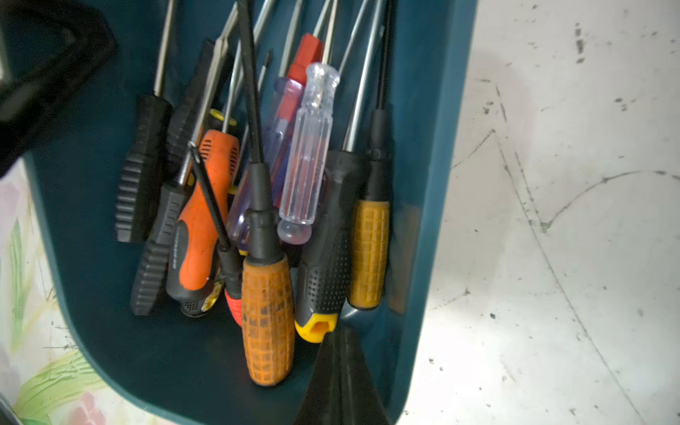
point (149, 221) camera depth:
12.7 centimeters
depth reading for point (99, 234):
11.4 centimeters
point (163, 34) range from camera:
12.3 centimeters
